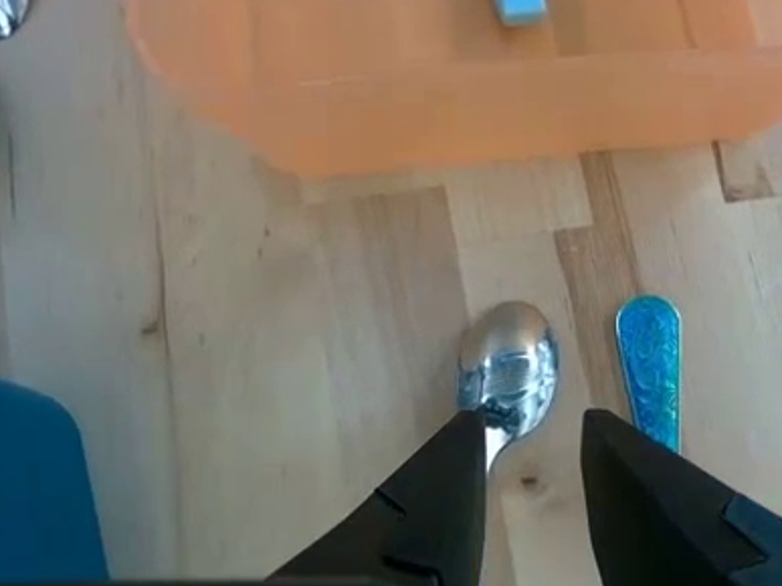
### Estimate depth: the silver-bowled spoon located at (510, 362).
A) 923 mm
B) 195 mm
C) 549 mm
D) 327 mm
B) 195 mm

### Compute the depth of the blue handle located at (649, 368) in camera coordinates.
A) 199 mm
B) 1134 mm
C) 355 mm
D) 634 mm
A) 199 mm

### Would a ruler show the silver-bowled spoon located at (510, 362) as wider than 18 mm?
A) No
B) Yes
B) Yes

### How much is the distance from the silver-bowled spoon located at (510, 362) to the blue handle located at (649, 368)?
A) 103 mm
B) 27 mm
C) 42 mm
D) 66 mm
C) 42 mm

